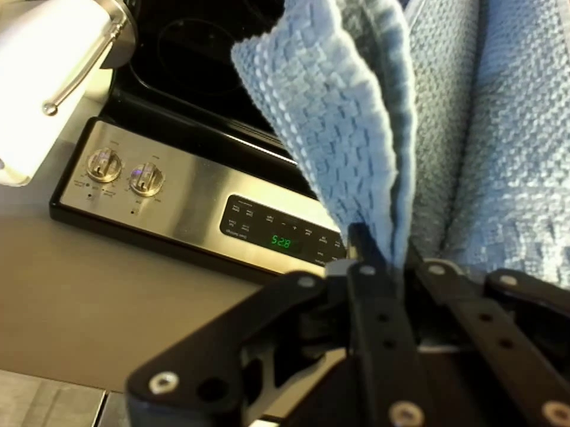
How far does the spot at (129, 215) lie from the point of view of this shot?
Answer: 26.8 in
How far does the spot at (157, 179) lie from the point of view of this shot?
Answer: 28.0 in
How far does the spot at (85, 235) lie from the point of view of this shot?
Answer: 27.9 in
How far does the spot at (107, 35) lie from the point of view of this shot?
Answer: 25.8 in
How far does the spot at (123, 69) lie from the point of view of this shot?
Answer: 30.0 in
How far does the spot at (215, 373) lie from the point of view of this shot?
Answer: 3.5 in
